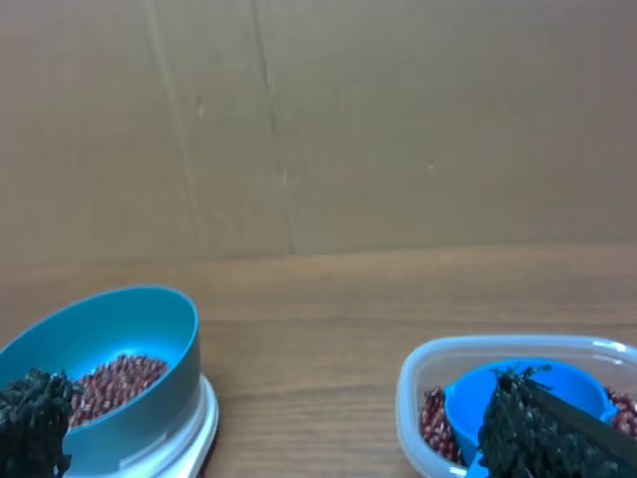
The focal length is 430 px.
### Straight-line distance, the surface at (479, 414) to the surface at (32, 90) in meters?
roughly 0.689 meters

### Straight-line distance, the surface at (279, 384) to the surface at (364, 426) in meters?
roughly 0.091 meters

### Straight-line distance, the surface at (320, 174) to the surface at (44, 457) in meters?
roughly 0.517 meters

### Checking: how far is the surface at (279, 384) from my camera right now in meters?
roughly 0.399 meters

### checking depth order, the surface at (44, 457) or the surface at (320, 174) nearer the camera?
the surface at (44, 457)

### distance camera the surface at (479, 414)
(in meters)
roughly 0.287 meters

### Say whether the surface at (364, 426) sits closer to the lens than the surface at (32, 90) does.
yes

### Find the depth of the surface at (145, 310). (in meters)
roughly 0.387 meters

